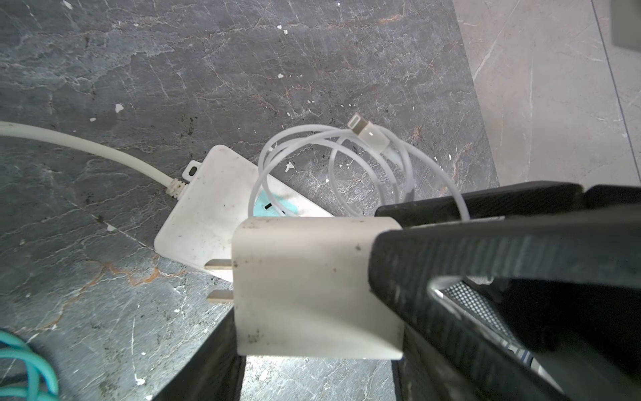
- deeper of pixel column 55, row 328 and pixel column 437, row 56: pixel column 437, row 56
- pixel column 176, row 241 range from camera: 140mm
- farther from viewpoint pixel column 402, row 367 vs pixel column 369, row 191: pixel column 369, row 191
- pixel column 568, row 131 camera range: 433mm
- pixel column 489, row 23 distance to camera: 485mm
